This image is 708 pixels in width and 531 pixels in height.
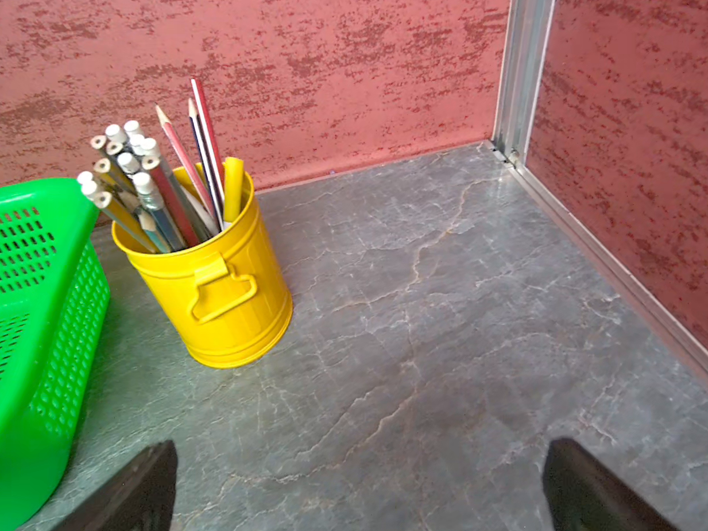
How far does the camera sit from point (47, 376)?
0.24 meters

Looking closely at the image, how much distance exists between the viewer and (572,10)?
0.37 meters

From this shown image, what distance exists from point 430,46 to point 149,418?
430 millimetres

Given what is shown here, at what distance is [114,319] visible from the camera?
0.35 meters

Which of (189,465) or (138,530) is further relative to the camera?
(189,465)

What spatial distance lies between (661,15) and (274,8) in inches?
12.94

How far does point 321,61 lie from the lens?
0.41m

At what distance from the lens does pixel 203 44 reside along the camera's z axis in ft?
1.24

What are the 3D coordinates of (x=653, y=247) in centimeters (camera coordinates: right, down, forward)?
(26.9, -1.6, 34.6)

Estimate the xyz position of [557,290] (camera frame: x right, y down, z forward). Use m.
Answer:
(0.165, 0.018, 0.316)

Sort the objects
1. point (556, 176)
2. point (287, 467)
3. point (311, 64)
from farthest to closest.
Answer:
point (556, 176)
point (311, 64)
point (287, 467)

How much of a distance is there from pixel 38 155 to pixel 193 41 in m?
0.21

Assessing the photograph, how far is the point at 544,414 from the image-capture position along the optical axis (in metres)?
0.25

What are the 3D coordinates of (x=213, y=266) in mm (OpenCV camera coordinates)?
(-84, 0, 231)

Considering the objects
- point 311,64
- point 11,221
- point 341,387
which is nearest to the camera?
point 341,387

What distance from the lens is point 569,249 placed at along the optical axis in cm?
34.2

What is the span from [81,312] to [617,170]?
47.8 centimetres

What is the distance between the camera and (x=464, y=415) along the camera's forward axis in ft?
0.85

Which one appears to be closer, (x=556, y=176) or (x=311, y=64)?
(x=311, y=64)

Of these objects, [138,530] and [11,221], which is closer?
[138,530]

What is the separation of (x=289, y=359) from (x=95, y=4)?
342 mm

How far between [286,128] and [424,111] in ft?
0.57

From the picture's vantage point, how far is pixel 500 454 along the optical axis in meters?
0.24
